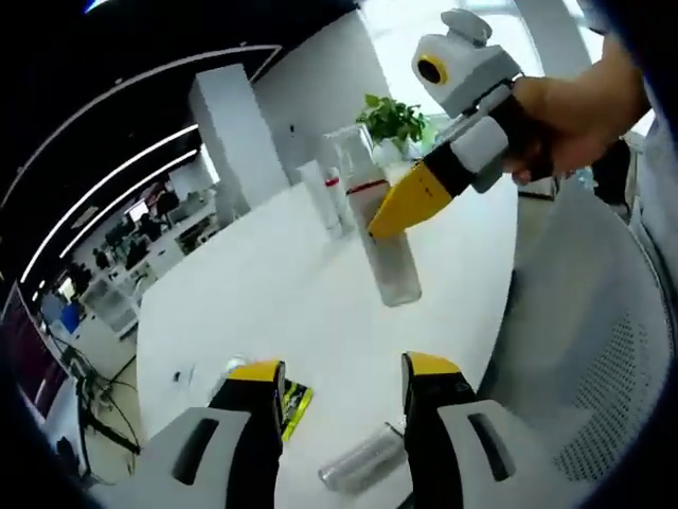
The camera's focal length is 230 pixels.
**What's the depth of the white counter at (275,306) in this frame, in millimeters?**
The distance between the lens and the white counter at (275,306) is 380 mm.

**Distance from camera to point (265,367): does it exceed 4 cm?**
Yes

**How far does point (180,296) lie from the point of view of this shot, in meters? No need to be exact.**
The z-distance from the camera to point (180,296) is 0.56 m.

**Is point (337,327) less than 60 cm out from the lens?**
Yes

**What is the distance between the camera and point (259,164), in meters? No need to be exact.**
The estimated depth of point (259,164) from the camera is 2.71 m.

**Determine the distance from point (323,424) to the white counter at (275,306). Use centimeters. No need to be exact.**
The white counter at (275,306) lies at a distance from point (323,424) of about 23 cm.

